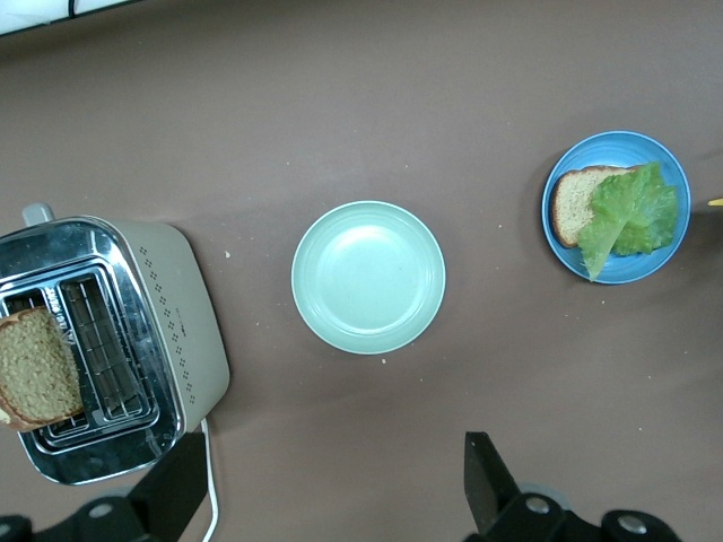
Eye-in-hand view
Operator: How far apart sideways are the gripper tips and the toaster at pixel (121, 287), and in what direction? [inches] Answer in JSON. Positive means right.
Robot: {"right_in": -8.5}
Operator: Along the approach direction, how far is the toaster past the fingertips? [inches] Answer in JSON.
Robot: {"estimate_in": 9.5}
